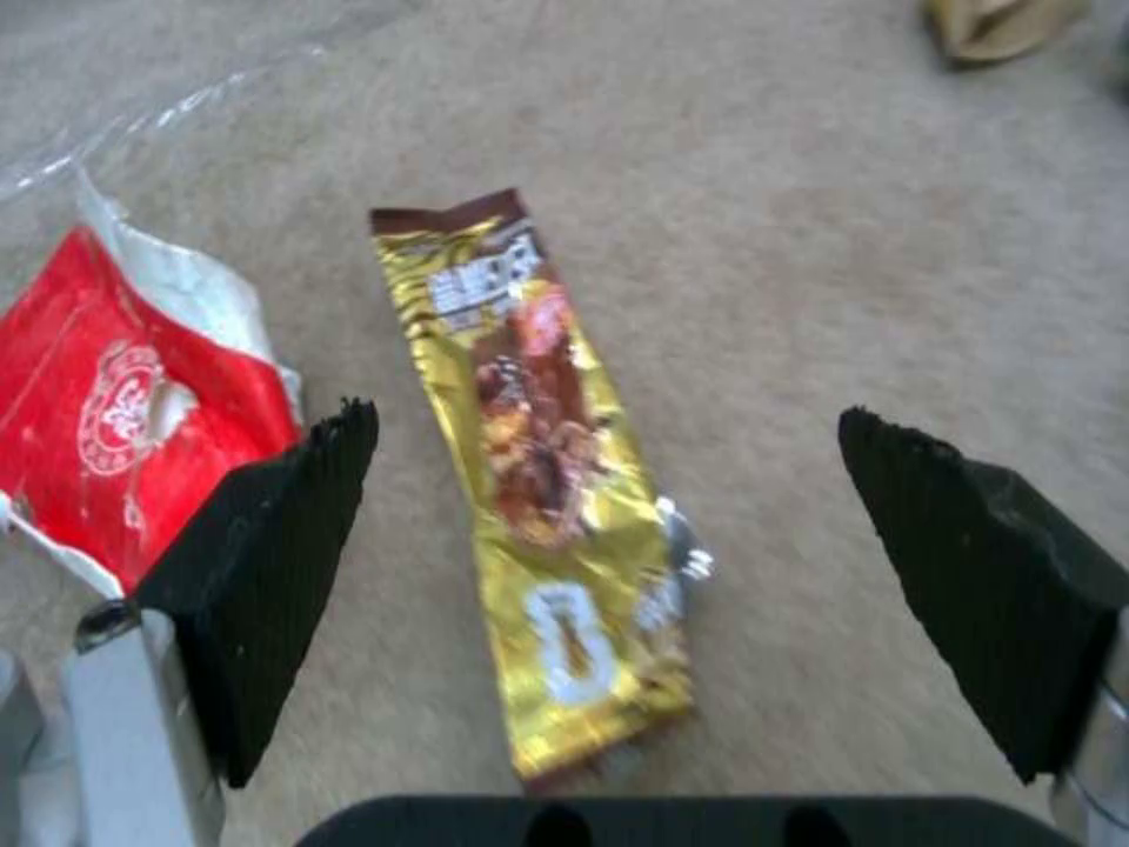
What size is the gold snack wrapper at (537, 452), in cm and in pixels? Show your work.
Actual size ~ 19.1 cm
Edge pixels: (470, 201), (615, 742)
Size in the image = sqrt((615 - 470)**2 + (742 - 201)**2) = 560 px
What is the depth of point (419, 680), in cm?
18.6
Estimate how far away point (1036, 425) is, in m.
0.222
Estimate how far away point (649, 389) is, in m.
0.233
